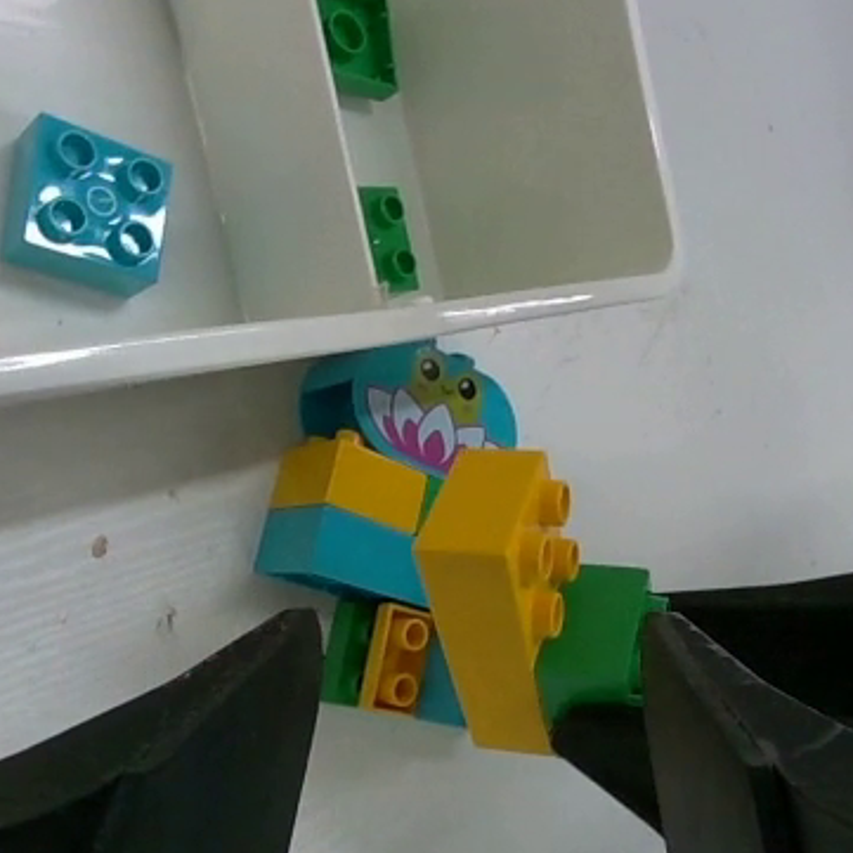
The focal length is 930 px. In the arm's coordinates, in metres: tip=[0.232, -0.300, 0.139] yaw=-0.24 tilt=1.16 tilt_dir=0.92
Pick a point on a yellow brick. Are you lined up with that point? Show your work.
Yellow brick: at (400, 629)
Going straight down, the gripper lands at: (166, 632)
Gap right in the picture ~ 0.056 m
Gap up in the picture ~ 0.000 m
Picture right, in the arm's axes = (cos(yaw), sin(yaw)) = (cos(-0.24), sin(-0.24)) = (0.971, -0.238)
Picture up, in the arm's axes = (-sin(yaw), cos(yaw)) = (0.238, 0.971)
Move = gap right * picture right + gap up * picture up = 0.056 * (0.971, -0.238) + 0.000 * (0.238, 0.971) = (0.054, -0.013) m
New position = tip + move = (0.232, -0.300) + (0.054, -0.013) = (0.286, -0.313) m
Length of the move = sqrt(0.054**2 + (-0.013)**2) = 0.056 m
Lined up (within 0.02 m)? 0.056 >= 0.02, so no
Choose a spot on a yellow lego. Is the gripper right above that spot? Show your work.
Yellow lego: at (495, 558)
Going straight down, the gripper lands at: (166, 632)
Gap right in the picture ~ 0.013 m
Gap up in the picture ~ 0.014 m
Picture right, in the arm's axes = (cos(yaw), sin(yaw)) = (cos(-0.24), sin(-0.24)) = (0.971, -0.238)
Picture up, in the arm's axes = (-sin(yaw), cos(yaw)) = (0.238, 0.971)
Move = gap right * picture right + gap up * picture up = 0.013 * (0.971, -0.238) + 0.014 * (0.238, 0.971) = (0.016, 0.011) m
New position = tip + move = (0.232, -0.300) + (0.016, 0.011) = (0.248, -0.289) m
Length of the move = sqrt(0.016**2 + 0.011**2) = 0.019 m
Lined up (within 0.02 m)? 0.019 < 0.02, so yes
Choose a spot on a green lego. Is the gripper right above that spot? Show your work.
Green lego: at (353, 10)
Going straight down, the gripper lands at: (166, 632)
Gap right in the picture ~ 0.045 m
Gap up in the picture ~ 0.194 m
Picture right, in the arm's axes = (cos(yaw), sin(yaw)) = (cos(-0.24), sin(-0.24)) = (0.971, -0.238)
Picture up, in the arm's axes = (-sin(yaw), cos(yaw)) = (0.238, 0.971)
Move = gap right * picture right + gap up * picture up = 0.045 * (0.971, -0.238) + 0.194 * (0.238, 0.971) = (0.090, 0.178) m
New position = tip + move = (0.232, -0.300) + (0.090, 0.178) = (0.322, -0.122) m
Length of the move = sqrt(0.090**2 + 0.178**2) = 0.199 m
Lined up (within 0.02 m)? 0.199 >= 0.02, so no
